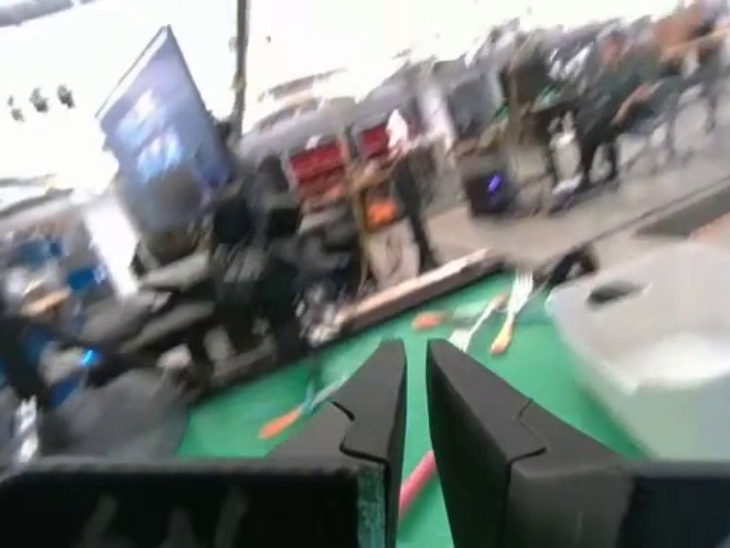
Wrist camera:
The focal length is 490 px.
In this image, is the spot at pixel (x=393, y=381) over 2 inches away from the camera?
yes
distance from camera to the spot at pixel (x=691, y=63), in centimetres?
424.2 centimetres from the camera.
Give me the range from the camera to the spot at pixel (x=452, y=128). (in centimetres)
That's 412.8 centimetres.
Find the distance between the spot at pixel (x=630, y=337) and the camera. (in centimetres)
I'd say 44.6 centimetres.
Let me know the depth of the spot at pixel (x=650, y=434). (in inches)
The camera is 12.6 inches from the spot at pixel (x=650, y=434).
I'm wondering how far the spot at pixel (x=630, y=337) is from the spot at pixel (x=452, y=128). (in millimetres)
Roughly 3925 millimetres in a straight line.
